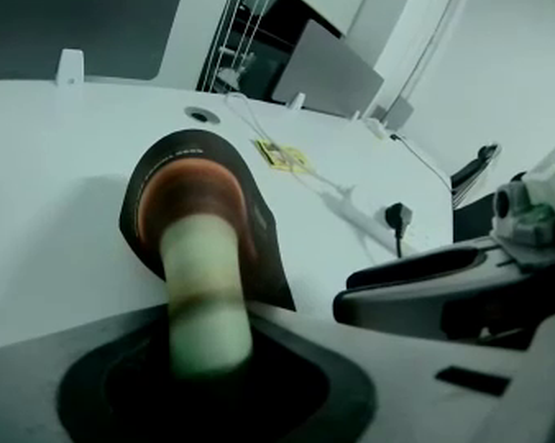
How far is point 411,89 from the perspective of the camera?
1907mm

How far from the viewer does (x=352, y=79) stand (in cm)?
87.4

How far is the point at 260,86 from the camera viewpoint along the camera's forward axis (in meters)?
0.934

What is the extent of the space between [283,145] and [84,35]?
382 mm

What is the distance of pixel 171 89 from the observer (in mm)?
409

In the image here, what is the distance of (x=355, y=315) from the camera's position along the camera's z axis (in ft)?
0.490

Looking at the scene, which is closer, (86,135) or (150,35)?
(86,135)

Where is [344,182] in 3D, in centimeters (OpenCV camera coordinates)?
(12.6, -7.0, 47.2)

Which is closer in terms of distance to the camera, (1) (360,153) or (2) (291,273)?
(2) (291,273)

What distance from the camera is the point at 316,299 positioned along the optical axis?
0.237m

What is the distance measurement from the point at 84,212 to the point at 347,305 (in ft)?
0.659

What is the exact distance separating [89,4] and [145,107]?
0.584ft

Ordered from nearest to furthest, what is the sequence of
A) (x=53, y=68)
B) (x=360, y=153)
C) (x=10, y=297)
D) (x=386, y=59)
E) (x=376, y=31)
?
(x=10, y=297), (x=53, y=68), (x=360, y=153), (x=376, y=31), (x=386, y=59)

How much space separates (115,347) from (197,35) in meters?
0.720

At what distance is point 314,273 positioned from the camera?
0.853 ft

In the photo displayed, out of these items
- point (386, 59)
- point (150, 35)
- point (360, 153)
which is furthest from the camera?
point (386, 59)

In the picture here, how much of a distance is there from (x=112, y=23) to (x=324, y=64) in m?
0.624

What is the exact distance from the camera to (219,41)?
58.2cm

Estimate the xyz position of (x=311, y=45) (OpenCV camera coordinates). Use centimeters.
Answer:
(11.6, -46.1, 57.2)

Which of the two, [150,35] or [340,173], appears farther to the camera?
[340,173]

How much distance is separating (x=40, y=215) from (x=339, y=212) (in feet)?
1.190

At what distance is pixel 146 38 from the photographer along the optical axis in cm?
28.5

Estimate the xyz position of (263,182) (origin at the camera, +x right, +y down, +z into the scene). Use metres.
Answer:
(-0.018, -0.051, 0.330)
